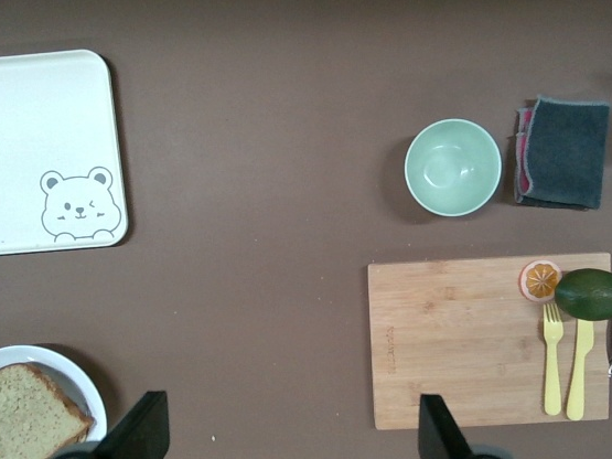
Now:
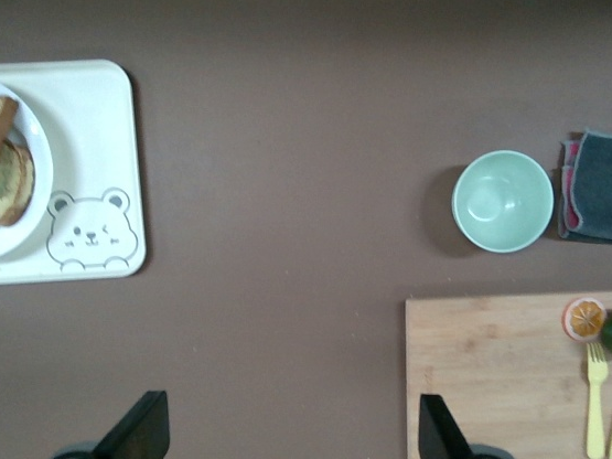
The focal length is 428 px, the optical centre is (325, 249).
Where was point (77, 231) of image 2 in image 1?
[68, 206]
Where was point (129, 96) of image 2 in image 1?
[108, 82]
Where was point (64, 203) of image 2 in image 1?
[55, 181]
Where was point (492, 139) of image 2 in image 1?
[447, 109]
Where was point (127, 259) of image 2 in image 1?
[112, 231]
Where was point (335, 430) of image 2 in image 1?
[305, 387]
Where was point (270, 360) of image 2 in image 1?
[243, 322]
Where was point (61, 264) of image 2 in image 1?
[54, 236]
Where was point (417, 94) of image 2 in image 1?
[374, 68]
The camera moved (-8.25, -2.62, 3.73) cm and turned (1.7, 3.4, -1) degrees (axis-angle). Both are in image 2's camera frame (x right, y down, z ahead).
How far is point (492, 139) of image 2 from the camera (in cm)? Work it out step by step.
Same point in image 1: (447, 109)
Lens distortion: small
Without the rotation = (447, 109) rotated by (-1.7, -3.4, 1) degrees = (421, 127)
Shift in x = 421 - 492 = -71 px
Pixels from centre = 421 - 325 = 96 px
Depth = (focal length * move right - pixels from centre * move ahead) / shift = (428 * (-8.25) - 96 * 3.73) / (-71) = (-3531 - 358.08) / (-71) = -3889.08 / (-71) = 54.8 cm
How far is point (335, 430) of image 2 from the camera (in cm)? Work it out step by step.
Same point in image 1: (305, 387)
Lens distortion: small
Without the rotation = (305, 387) rotated by (-1.7, -3.4, 1) degrees = (277, 401)
Shift in x = 277 - 335 = -58 px
Pixels from centre = 277 - 325 = -48 px
Depth = (focal length * move right - pixels from centre * move ahead) / shift = (428 * (-8.25) - (-48) * 3.73) / (-58) = (-3531 - (-179.04)) / (-58) = -3351.96 / (-58) = 57.8 cm
